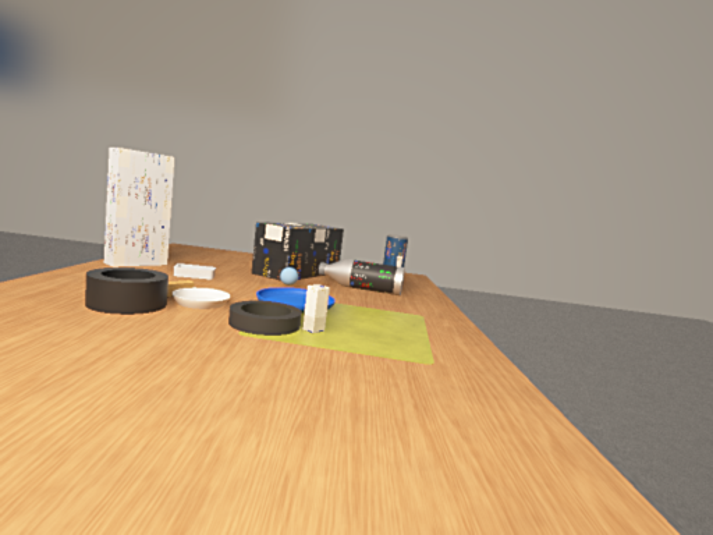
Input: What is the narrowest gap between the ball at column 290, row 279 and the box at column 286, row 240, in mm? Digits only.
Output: 12
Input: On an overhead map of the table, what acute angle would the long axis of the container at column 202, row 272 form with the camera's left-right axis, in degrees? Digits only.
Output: 10
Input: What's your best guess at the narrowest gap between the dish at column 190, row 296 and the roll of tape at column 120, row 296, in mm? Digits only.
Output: 10
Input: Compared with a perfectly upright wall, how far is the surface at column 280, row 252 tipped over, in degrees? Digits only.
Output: 0
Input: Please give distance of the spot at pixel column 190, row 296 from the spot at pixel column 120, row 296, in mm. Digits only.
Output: 151
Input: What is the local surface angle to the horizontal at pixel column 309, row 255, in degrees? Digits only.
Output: 90
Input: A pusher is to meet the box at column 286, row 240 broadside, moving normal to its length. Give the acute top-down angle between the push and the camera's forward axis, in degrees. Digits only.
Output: 63
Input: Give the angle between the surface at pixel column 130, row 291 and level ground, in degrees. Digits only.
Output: 90
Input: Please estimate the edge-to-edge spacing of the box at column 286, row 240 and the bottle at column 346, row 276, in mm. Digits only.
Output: 37
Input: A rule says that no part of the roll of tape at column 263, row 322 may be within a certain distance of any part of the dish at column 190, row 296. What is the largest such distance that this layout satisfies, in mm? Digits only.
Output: 48
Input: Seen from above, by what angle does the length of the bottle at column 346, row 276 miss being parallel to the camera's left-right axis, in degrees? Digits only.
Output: 11
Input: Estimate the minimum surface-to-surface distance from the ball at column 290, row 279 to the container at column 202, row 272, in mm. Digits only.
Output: 142
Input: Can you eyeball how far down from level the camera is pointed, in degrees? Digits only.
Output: 8
